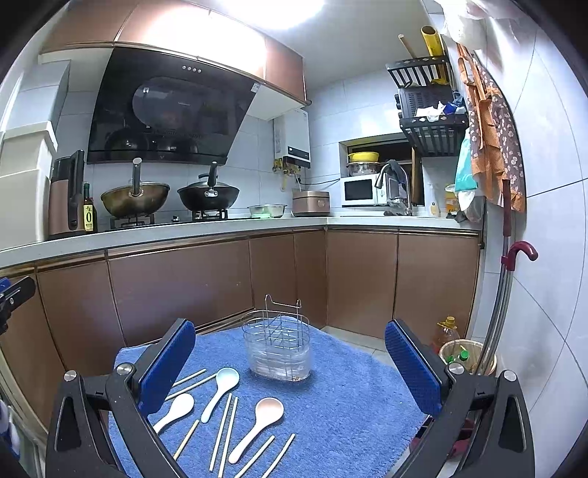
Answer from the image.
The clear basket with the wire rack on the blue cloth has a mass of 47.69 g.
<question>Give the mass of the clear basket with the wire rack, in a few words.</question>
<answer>47.69 g</answer>
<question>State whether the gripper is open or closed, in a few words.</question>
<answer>It is open</answer>
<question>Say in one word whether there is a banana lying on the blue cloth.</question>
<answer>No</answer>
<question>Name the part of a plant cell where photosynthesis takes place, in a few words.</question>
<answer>The chloroplast</answer>
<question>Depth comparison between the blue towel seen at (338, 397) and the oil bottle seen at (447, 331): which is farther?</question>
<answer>the oil bottle</answer>
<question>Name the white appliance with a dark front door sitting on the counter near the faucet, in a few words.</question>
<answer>A microwave oven</answer>
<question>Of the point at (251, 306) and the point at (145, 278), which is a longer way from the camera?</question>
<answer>the point at (251, 306)</answer>
